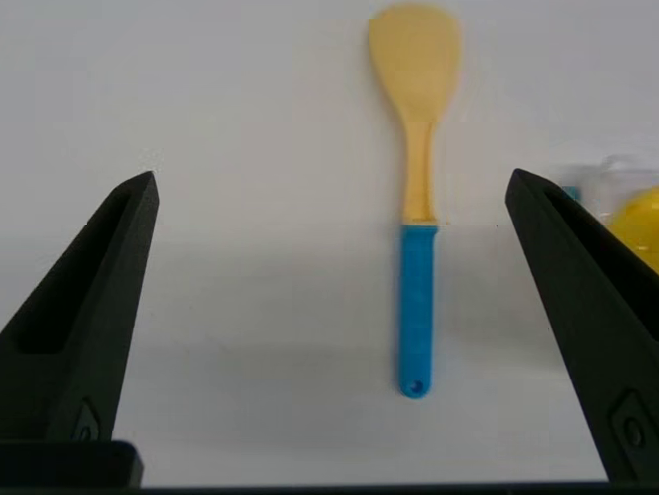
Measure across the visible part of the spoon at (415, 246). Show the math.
Actual size ≈ 17.8 cm
Edge pixels: (415, 3), (415, 398)
Size in the image = 398 - 3 = 395 px
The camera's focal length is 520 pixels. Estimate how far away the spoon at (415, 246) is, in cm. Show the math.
Distance = focal length × actual size / size in the image = 520 × 17.8 / 395 = 23.4 cm
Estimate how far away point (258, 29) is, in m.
0.24
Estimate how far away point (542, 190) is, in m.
0.11
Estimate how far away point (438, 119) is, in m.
0.24
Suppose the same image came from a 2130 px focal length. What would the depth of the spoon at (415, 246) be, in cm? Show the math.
Distance = focal length × actual size / size in the image = 2130 × 17.8 / 395 = 96.0 cm
